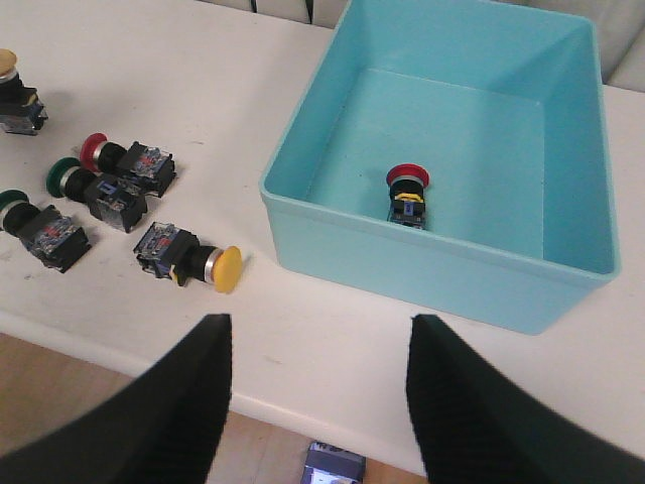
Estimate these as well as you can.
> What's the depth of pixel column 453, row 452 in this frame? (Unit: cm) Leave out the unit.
8.4
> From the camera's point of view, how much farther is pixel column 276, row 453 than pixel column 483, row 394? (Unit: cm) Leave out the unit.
100.0
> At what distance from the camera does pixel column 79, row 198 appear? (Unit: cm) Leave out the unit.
43.2
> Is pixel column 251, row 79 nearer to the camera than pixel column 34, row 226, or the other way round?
pixel column 34, row 226
